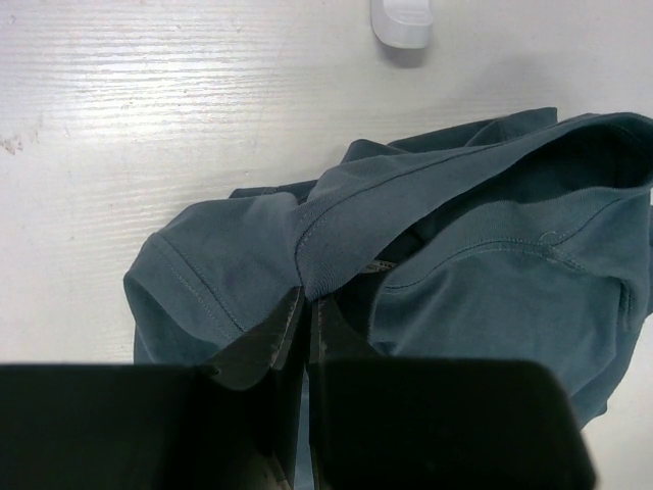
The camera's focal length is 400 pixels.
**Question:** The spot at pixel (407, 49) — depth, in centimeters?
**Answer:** ~25.0 cm

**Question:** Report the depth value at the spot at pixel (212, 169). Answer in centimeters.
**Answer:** ~24.5 cm

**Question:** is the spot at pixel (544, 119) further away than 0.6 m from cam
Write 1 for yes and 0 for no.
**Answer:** 0

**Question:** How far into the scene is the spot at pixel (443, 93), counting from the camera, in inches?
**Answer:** ~10.2 in

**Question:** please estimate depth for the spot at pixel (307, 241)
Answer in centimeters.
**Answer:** ~13.5 cm

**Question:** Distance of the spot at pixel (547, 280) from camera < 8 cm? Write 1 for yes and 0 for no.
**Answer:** 0

